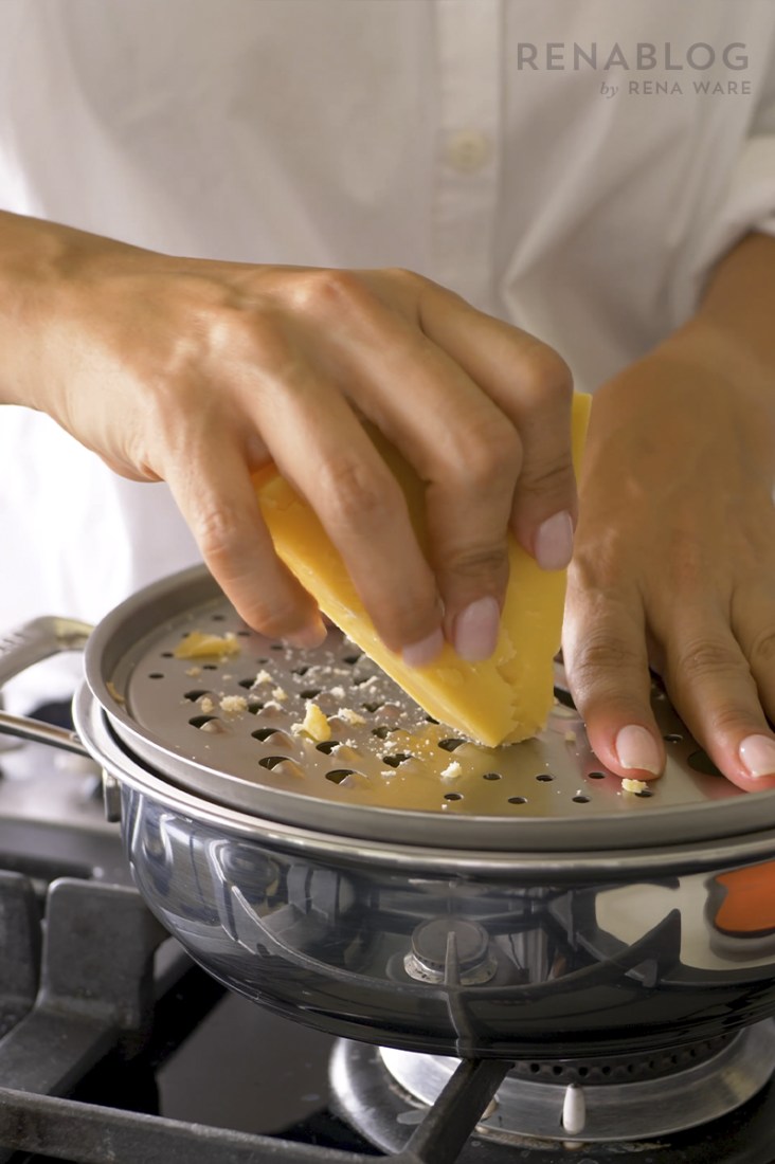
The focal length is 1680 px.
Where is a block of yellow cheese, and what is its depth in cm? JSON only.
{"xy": [447, 679], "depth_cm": 40.4}
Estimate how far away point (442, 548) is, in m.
0.387
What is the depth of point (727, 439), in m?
0.533
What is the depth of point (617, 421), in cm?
53.1
